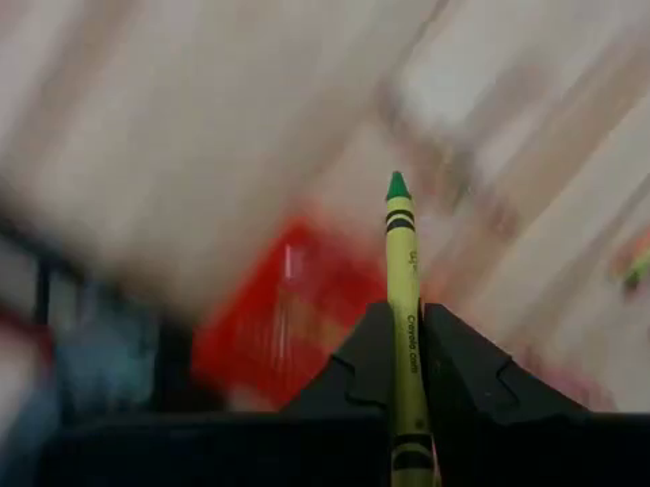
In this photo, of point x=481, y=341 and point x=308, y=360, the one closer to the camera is point x=481, y=341.
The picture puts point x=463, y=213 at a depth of 0.295 meters.
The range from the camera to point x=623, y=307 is 0.311 meters.
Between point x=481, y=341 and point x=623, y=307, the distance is 0.306 meters.
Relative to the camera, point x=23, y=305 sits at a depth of 0.302 meters.
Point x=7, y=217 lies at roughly 0.301 meters from the camera.
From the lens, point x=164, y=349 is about 0.295 meters away.
